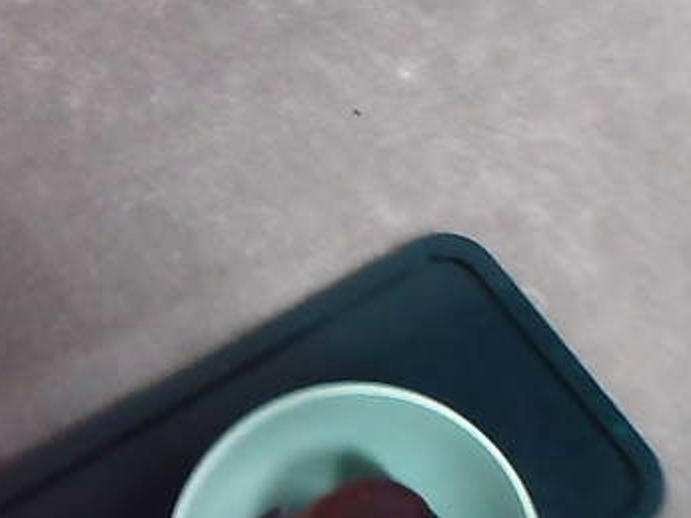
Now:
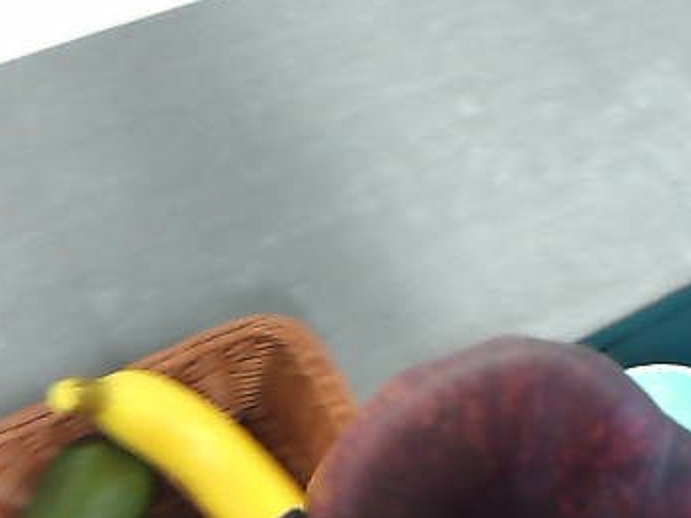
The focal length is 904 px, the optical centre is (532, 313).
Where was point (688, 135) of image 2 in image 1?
[370, 47]
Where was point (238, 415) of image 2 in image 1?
out of view
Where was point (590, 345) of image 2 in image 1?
[232, 356]
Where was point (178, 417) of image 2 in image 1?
out of view
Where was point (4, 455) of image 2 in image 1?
out of view
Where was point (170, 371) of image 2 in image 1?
out of view
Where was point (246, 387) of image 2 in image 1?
out of view
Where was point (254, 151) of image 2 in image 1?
out of view
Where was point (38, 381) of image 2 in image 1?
out of view
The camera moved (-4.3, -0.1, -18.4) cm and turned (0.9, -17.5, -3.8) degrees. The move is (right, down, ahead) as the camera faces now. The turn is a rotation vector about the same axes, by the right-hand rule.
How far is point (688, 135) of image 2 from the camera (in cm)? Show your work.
Same point in image 1: (370, 47)
Lens distortion: small
With the camera's turn undone = (370, 47) rotated by (-0.9, 17.5, 3.8) degrees = (666, 63)
Parallax in y = 63 − 135 = -72 px
Pixels from centre = 63 − 313 = -250 px
Depth = (focal length × move down − pixels from centre × move ahead) ÷ parallax = (904 × (-0.1) − (-250) × (-18.4)) ÷ (-72) = (-90.4 − 4600) ÷ (-72) = -4690.4 ÷ (-72) = 65.1 cm
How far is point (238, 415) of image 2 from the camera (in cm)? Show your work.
Same point in image 1: out of view, so can't triangulate
Estimated depth ≈ 50.6 cm
